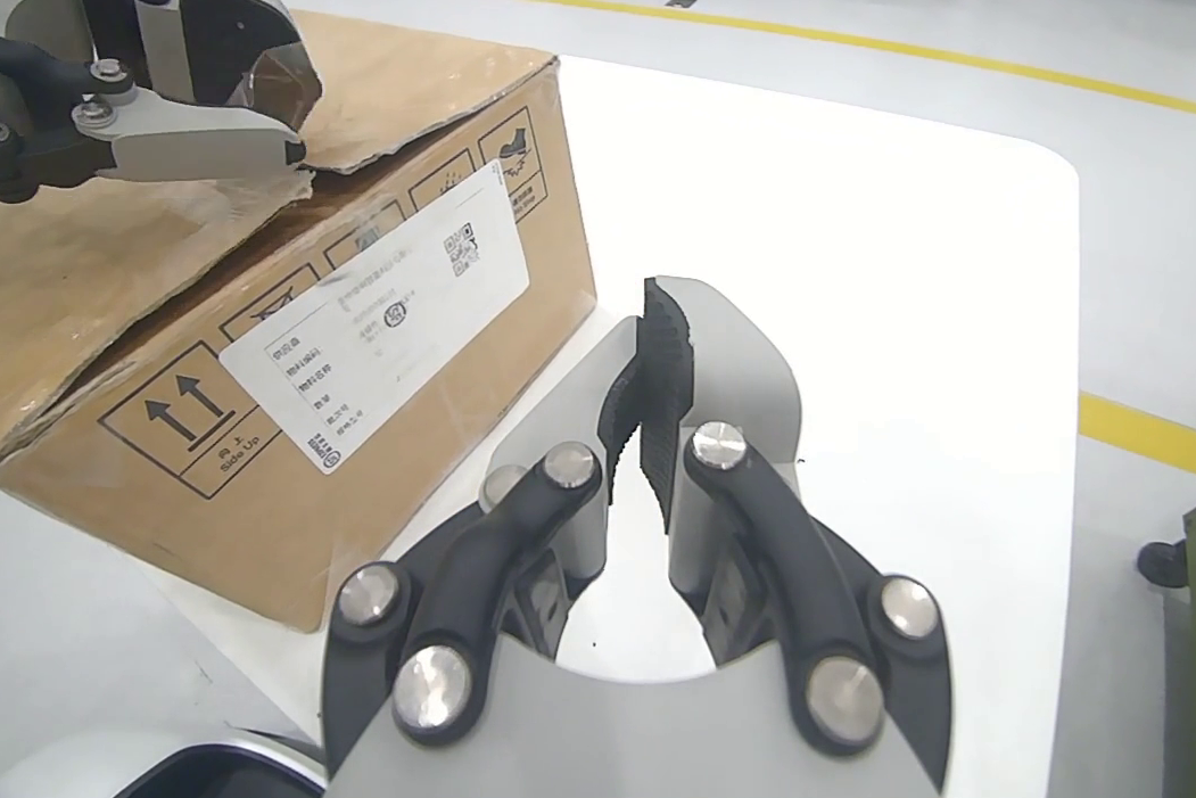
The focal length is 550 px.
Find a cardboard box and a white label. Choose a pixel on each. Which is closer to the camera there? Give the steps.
Cardboard box: at (97, 305), depth ≈ 15.4 cm
White label: at (345, 352), depth ≈ 20.6 cm
Comparison: 15.4 < 20.6
Closer: cardboard box
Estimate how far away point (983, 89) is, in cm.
179.3
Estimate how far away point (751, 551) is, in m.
0.076
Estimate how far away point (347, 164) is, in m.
0.184
